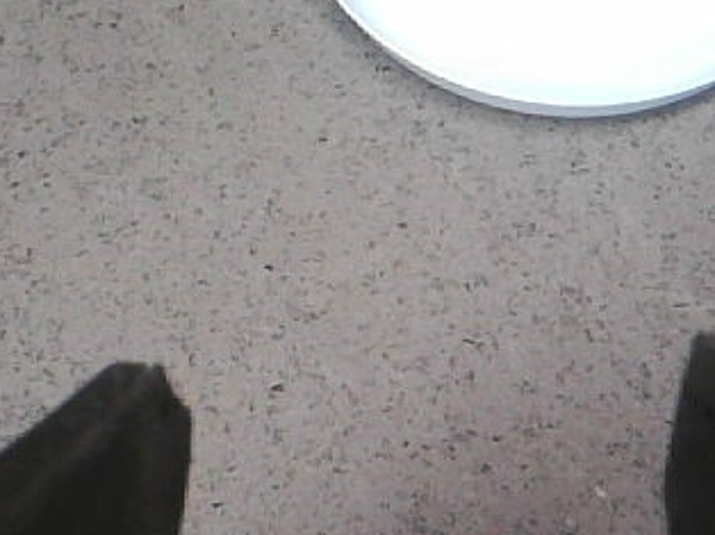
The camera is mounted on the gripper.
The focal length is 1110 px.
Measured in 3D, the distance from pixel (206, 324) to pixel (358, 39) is 10.8 cm.
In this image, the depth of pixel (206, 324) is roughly 32.4 cm.
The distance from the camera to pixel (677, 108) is 34.4 cm.
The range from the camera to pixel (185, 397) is 31.5 cm.
